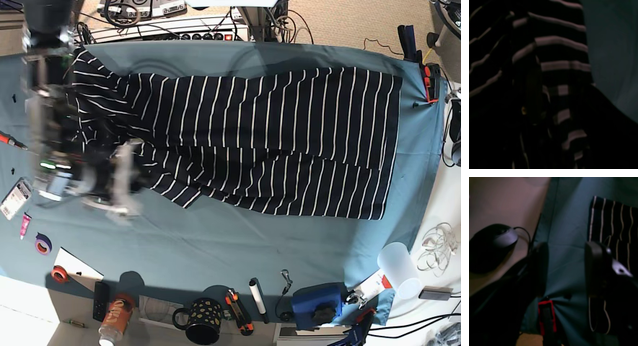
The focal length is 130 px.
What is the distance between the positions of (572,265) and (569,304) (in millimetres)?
77

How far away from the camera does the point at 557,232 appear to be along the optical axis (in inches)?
11.19

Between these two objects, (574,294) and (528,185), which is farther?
(528,185)

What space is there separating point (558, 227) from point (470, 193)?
20.4cm

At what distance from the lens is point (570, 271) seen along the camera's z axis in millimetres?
260

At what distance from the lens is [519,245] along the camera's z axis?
27.1 centimetres

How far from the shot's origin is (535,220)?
0.956ft

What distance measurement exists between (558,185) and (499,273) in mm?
258

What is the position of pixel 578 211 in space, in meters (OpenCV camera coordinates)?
(0.062, -0.123, 0.310)

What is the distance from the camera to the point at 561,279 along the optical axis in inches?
9.98

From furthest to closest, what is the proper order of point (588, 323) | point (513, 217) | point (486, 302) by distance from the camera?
1. point (513, 217)
2. point (588, 323)
3. point (486, 302)

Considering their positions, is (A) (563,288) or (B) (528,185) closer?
(A) (563,288)

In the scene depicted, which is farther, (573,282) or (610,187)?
(610,187)

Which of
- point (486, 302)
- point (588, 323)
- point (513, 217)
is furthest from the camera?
point (513, 217)

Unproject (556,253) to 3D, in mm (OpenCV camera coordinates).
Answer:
(7, -16, 269)

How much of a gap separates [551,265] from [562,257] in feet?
0.092

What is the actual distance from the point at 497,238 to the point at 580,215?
0.625ft

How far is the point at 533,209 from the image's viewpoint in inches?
11.84

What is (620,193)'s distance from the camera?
34.3 cm

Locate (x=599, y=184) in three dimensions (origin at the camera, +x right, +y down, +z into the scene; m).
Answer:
(0.131, -0.218, 0.347)

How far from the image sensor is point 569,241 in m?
0.281

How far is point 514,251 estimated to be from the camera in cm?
26.6

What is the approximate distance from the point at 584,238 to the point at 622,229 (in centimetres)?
10.6
